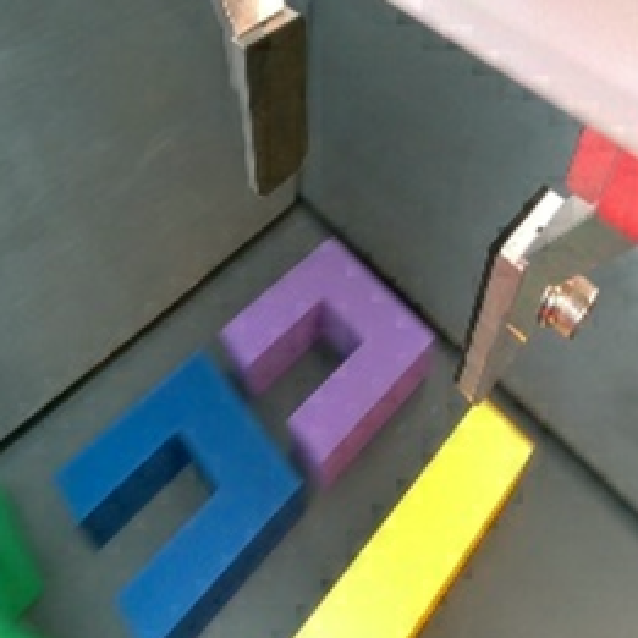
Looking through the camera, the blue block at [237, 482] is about 27.2 centimetres away.
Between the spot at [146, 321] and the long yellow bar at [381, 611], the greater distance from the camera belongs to the spot at [146, 321].
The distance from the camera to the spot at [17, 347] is 31.7 centimetres.
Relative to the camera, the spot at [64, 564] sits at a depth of 28.2 centimetres.
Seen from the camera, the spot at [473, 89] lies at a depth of 34.8 centimetres.
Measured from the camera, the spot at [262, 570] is 27.7 centimetres away.
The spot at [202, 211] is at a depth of 38.0 centimetres.
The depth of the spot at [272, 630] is 26.2 centimetres.
